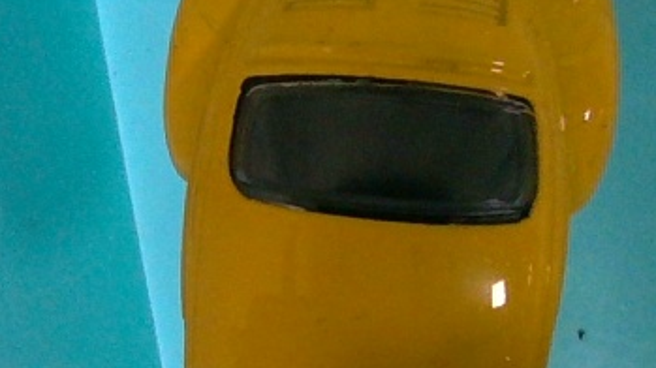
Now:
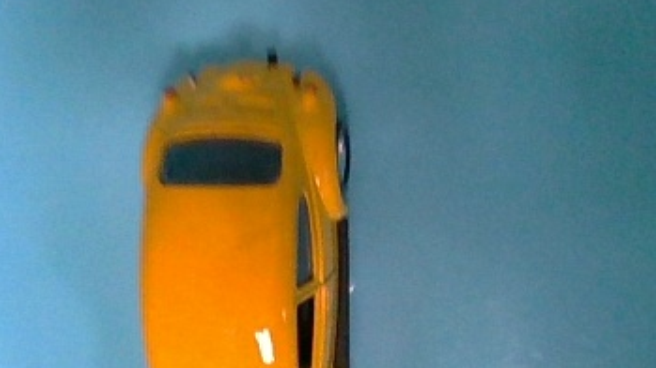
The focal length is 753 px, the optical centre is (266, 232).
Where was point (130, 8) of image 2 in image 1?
hidden
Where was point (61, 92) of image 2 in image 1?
hidden
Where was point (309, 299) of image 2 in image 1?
moved
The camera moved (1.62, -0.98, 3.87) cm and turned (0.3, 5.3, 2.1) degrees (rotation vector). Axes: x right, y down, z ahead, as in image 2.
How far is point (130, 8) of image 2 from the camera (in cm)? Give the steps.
Match in image 1: hidden, so can't triangulate
Estimated depth ≈ 19.1 cm
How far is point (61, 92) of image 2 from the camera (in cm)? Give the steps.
Match in image 1: hidden, so can't triangulate
Estimated depth ≈ 20.1 cm
